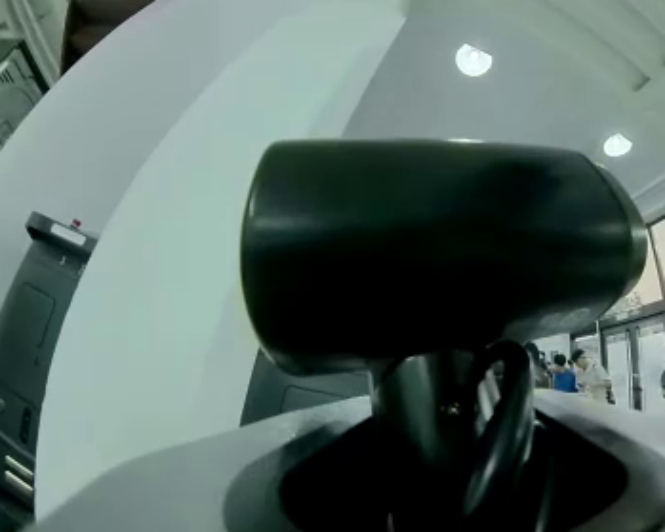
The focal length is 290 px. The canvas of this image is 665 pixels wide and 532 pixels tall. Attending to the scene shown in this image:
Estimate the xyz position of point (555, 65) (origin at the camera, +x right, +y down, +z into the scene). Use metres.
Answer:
(0.964, -0.977, 0.901)

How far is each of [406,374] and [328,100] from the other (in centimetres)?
52.3

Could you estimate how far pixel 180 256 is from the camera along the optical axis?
1.223 ft

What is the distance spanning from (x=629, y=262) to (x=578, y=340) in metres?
6.908

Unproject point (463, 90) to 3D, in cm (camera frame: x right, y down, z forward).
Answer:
(193.7, -289.4, 386.5)

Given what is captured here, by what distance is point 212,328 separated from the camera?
345mm

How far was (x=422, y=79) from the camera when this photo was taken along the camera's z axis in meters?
4.012

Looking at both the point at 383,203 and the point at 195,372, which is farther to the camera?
the point at 195,372

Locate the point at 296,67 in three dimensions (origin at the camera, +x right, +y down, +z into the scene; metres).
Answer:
(-0.092, -0.375, 0.511)

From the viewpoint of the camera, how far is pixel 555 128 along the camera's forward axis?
359.1 centimetres

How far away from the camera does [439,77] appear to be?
3.864m

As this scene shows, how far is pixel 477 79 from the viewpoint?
3611mm

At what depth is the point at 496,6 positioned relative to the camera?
0.848 metres

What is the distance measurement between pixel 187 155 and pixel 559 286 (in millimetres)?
488

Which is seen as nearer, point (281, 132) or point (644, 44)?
point (281, 132)

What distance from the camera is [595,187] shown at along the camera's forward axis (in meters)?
0.068

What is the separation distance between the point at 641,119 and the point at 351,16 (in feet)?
5.197

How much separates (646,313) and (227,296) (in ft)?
19.859

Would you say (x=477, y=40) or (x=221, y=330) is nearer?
(x=221, y=330)

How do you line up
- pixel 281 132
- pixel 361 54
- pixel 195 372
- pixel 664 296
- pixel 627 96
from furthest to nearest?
pixel 664 296 → pixel 627 96 → pixel 361 54 → pixel 281 132 → pixel 195 372

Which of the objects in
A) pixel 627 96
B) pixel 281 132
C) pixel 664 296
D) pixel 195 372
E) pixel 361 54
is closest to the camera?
pixel 195 372

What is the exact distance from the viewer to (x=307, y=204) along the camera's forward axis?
0.079 meters

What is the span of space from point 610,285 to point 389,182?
0.275 ft
